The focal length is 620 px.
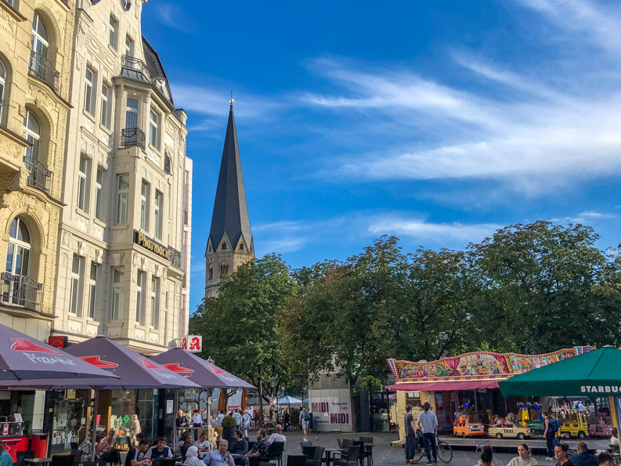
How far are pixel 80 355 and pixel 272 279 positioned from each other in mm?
39216

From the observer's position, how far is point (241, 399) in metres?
54.0

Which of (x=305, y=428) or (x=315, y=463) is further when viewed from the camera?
(x=305, y=428)

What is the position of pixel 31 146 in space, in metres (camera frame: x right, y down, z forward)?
(-9.36, -2.89, 20.60)

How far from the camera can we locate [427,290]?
37596mm

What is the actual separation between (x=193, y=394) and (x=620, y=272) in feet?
93.1

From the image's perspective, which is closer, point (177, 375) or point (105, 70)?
point (177, 375)

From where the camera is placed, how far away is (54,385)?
14.8 metres

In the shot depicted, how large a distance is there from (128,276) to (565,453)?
18361 millimetres

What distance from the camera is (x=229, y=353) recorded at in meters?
49.7

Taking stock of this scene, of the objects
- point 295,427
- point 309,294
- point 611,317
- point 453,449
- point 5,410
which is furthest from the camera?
point 295,427

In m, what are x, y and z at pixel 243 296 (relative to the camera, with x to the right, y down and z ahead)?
(-5.58, 5.32, 51.64)

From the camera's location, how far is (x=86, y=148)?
914 inches

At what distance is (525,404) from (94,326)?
21.4 m

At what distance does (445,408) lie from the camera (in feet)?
107

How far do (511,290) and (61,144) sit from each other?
24.6 m

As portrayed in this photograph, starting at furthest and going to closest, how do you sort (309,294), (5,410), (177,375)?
(309,294) > (5,410) > (177,375)

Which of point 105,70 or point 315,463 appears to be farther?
point 105,70

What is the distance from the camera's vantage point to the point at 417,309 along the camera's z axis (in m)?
37.9

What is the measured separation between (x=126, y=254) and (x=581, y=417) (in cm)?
2237

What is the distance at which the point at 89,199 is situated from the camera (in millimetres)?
23359

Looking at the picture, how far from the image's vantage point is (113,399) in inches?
957

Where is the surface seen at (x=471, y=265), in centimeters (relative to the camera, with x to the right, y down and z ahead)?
(997, 204, 3829)
